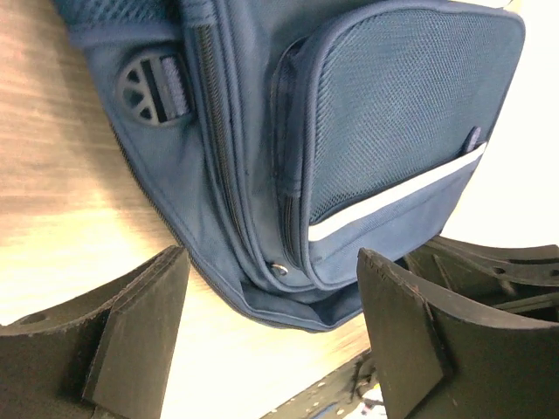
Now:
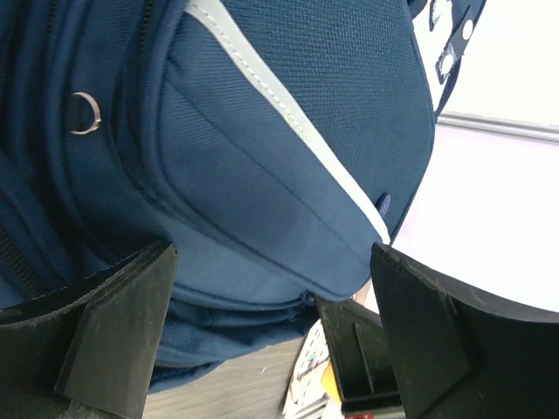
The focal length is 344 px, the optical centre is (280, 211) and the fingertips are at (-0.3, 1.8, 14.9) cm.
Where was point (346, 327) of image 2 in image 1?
[426, 258]
